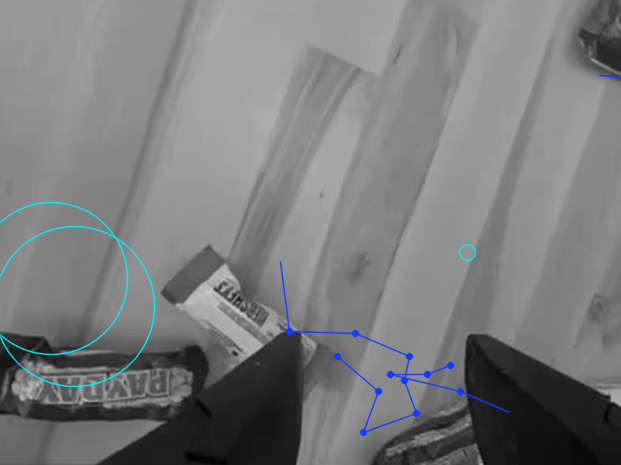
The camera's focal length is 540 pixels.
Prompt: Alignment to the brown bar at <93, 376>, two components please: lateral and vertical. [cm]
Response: left 12.0, down 7.5

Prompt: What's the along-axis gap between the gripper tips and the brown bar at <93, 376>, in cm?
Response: 11.1

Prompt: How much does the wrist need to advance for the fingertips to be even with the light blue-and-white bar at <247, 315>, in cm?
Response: 13.7

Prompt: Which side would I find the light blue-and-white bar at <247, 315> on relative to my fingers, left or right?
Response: left

